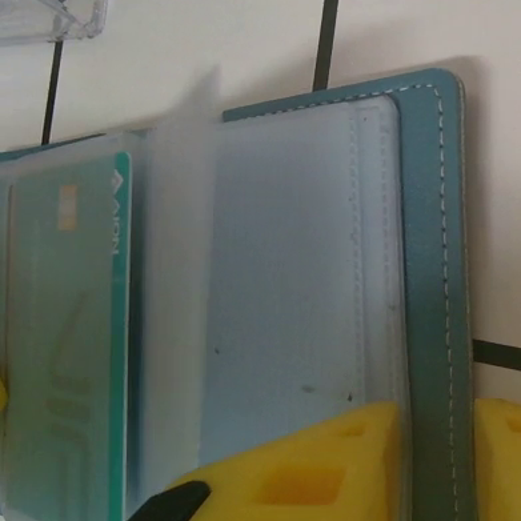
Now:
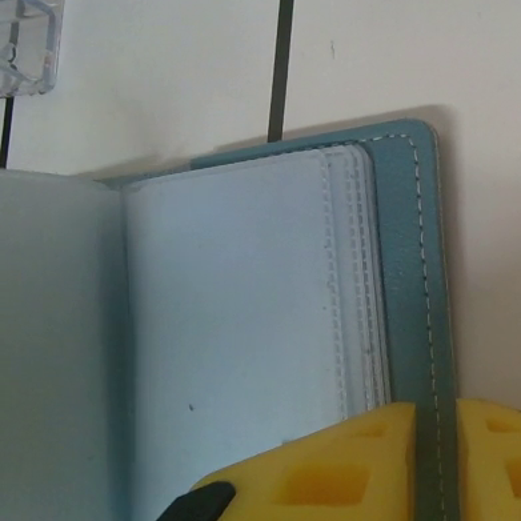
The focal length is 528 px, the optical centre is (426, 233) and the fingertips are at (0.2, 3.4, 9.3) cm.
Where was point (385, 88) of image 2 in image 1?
[429, 37]
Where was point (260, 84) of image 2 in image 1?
[308, 32]
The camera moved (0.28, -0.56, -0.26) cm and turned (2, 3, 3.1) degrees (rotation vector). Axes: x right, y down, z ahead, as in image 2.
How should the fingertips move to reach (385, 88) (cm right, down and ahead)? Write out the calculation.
Same point in image 1: (429, 37)
Lens distortion: small
Corrected for the turn = (429, 37) rotated by (-2, -3, -3.1) degrees = (391, 58)
Parallax in y = 58 - 88 = -30 px
Pixels from centre = 58 - 233 = -175 px
Depth = (focal length * move down - pixels from centre * move ahead) / parallax = (528 * (-0.56) - (-175) * (-0.26)) / (-30) = (-295.68 - 45.5) / (-30) = -341.18 / (-30) = 11.4 cm
Right of the camera = (x - centre x) * depth / focal length = (385 - 426) * 11.4 / 528 = -0.9 cm
Down from the camera = (y - centre y) * depth / focal length = (88 - 233) * 11.4 / 528 = -3.1 cm
Offset = (right, down, depth) - fingertips = (-0.9, -3.1, 11.4) - (0.2, 3.4, 9.3) = (-1.1, -6.5, 2.1) cm
Would closing now pinch that exact spot? no
